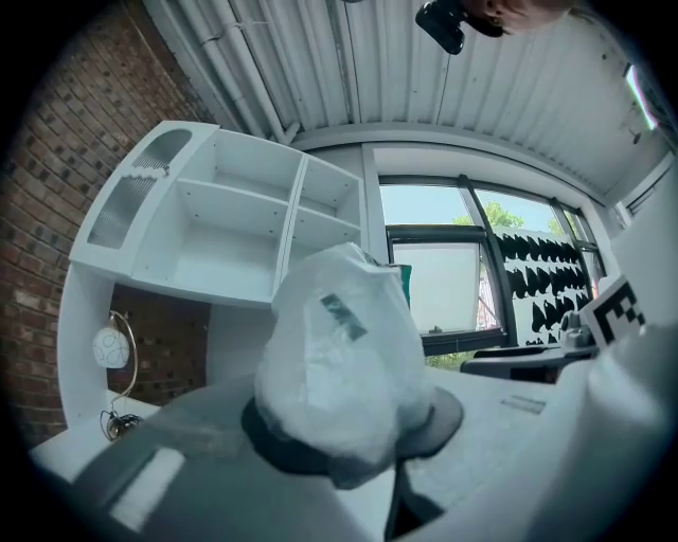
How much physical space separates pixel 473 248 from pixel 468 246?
67 mm

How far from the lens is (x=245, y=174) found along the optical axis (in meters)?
0.647

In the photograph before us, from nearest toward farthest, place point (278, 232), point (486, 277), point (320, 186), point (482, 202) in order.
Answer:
point (278, 232)
point (320, 186)
point (486, 277)
point (482, 202)

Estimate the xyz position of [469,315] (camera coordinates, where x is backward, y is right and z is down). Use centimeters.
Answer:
(-110.8, 106.2, 35.5)

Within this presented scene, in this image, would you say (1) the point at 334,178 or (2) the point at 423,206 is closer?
(1) the point at 334,178

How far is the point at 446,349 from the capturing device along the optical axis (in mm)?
842

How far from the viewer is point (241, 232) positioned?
60.7 cm

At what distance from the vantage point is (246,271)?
0.584 metres

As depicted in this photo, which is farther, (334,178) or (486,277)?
(486,277)

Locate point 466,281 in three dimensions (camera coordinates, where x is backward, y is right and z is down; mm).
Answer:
(-1149, 1042, 63)

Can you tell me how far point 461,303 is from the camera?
3.723 feet

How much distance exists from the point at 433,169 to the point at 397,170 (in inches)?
14.31

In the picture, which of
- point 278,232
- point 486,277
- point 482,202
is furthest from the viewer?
point 482,202

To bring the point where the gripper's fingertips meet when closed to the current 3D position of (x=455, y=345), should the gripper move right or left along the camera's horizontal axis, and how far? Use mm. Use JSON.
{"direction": "right", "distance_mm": 700}

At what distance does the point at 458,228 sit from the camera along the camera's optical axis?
1.089 metres

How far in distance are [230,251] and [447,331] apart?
152.3 centimetres

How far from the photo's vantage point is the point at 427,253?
4.032 feet

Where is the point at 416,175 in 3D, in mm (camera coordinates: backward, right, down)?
(-1374, 744, -993)

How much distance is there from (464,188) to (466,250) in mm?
631

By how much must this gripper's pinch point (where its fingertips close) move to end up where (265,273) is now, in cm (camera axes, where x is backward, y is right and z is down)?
(-50.9, -32.7, -5.3)

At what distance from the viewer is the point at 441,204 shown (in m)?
1.307

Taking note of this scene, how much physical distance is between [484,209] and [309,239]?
164.6 cm

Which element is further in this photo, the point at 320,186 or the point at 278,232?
the point at 320,186

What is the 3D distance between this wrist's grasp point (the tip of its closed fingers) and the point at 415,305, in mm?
1211

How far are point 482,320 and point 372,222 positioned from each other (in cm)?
119.8

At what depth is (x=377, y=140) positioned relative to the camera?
1156 mm

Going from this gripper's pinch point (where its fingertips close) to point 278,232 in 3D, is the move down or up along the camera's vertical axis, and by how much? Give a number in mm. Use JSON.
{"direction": "up", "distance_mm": 226}
